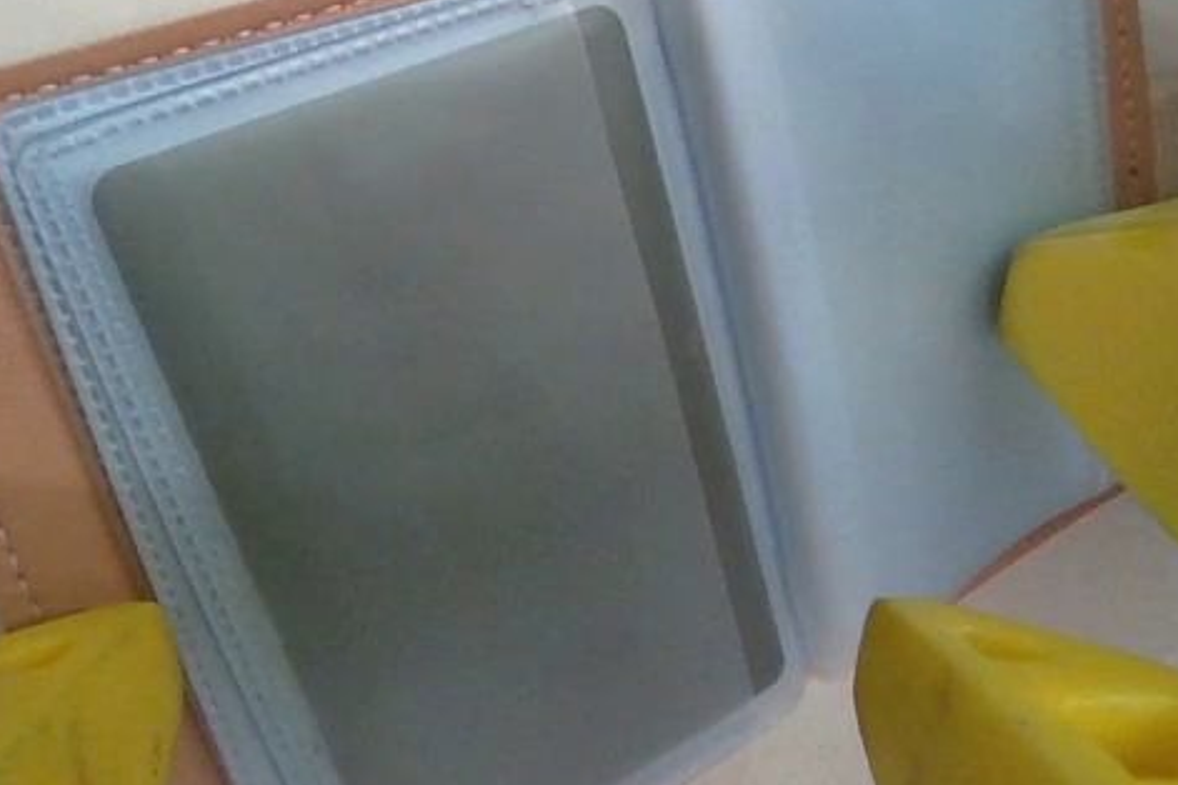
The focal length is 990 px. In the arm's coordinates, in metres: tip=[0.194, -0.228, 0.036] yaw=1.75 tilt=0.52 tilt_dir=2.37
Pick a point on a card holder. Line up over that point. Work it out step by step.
Card holder: at (774, 211)
Spot straight below the gripper: (465, 595)
Offset right in the picture ≈ 0.037 m
Offset up in the picture ≈ 0.040 m
Picture right, in the arm's axes = (cos(yaw), sin(yaw)) = (cos(1.75), sin(1.75)) = (-0.178, 0.984)
Picture up, in the arm's axes = (-sin(yaw), cos(yaw)) = (-0.984, -0.178)
Move = offset right × picture right + offset up × picture up = 0.037 × (-0.178, 0.984) + 0.040 × (-0.984, -0.178) = (-0.046, 0.029) m
Goal = tip + move = (0.194, -0.228) + (-0.046, 0.029) = (0.148, -0.199) m
Distance to move = √((-0.046)² + 0.029²) = 0.054 m
Lined up before the move (within 0.02 m)? 0.054 ≥ 0.02, so no
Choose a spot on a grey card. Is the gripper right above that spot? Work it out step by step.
Grey card: at (426, 463)
Spot straight below the gripper: (465, 595)
Offset right in the picture ≈ -0.004 m
Offset up in the picture ≈ 0.016 m
Picture right, in the arm's axes = (cos(yaw), sin(yaw)) = (cos(1.75), sin(1.75)) = (-0.178, 0.984)
Picture up, in the arm's axes = (-sin(yaw), cos(yaw)) = (-0.984, -0.178)
Move = offset right × picture right + offset up × picture up = -0.004 × (-0.178, 0.984) + 0.016 × (-0.984, -0.178) = (-0.015, -0.007) m
Goal = tip + move = (0.194, -0.228) + (-0.015, -0.007) = (0.179, -0.235) m
Distance to move = √((-0.015)² + (-0.007)²) = 0.017 m
Lined up (within 0.02 m)? 0.017 < 0.02, so yes
